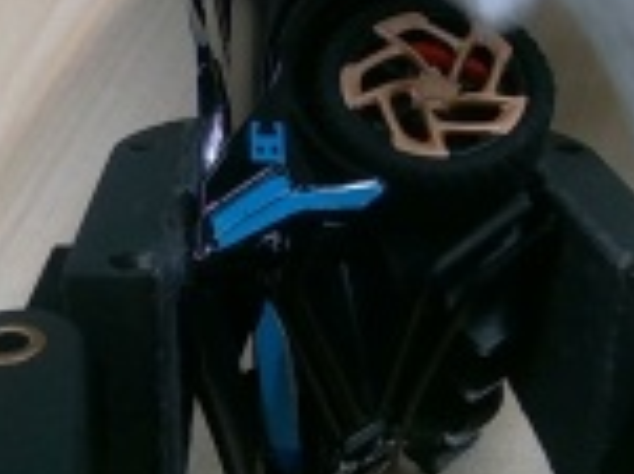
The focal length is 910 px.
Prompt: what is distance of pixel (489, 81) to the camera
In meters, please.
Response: I'd estimate 0.086 m.

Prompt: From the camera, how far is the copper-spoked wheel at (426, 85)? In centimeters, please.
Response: Estimated at 8.6 cm.

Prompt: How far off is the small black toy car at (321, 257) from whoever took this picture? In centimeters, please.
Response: The small black toy car at (321, 257) sits about 8.5 cm away.

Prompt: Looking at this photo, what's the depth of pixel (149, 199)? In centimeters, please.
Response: The camera is 8.3 cm from pixel (149, 199).

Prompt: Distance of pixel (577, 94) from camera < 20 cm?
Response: Yes

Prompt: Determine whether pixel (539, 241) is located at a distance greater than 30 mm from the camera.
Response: Yes

